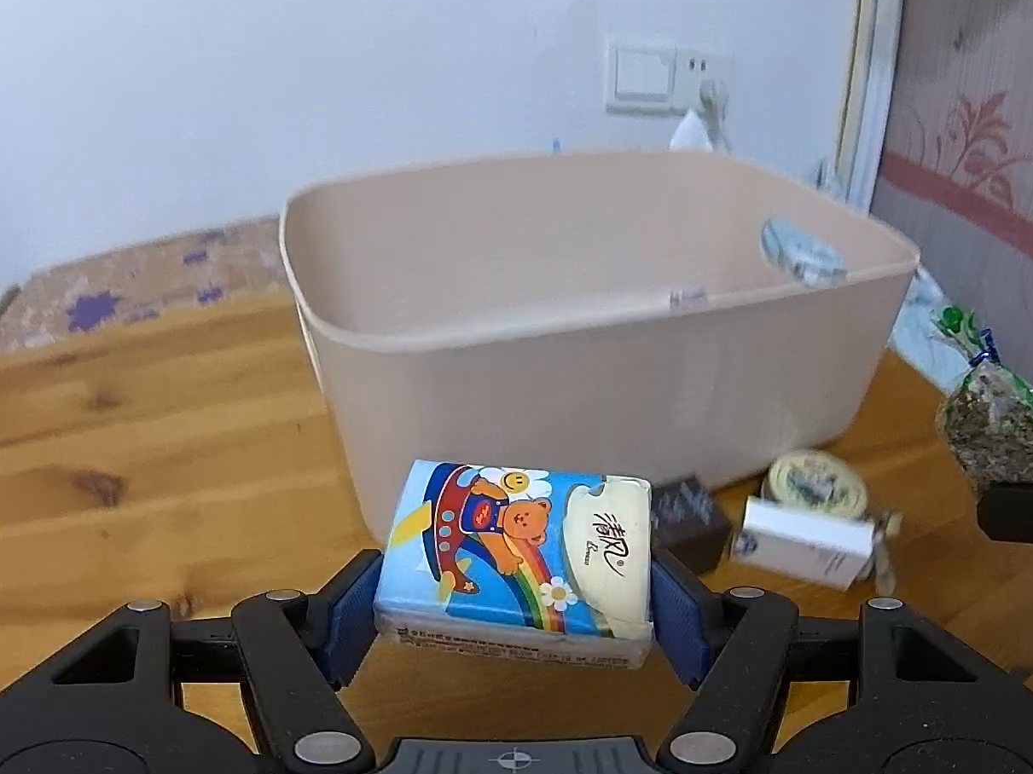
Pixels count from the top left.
- Before the grasp: does the tissue pack located at 501,562 fit within a 95 mm grip aperture?
A) Yes B) No
- A
- how far apart the tissue pack located at 501,562 and the dark small box located at 690,523
A) 134 mm B) 84 mm C) 53 mm D) 33 mm
- A
